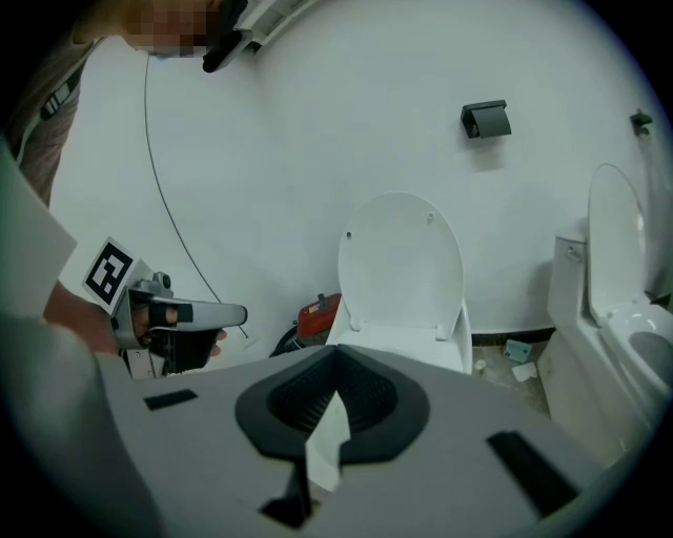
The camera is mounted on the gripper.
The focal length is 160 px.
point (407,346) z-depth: 36 cm
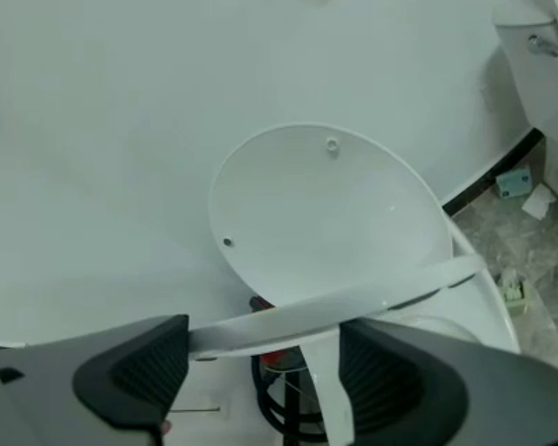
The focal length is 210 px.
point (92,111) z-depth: 47 cm
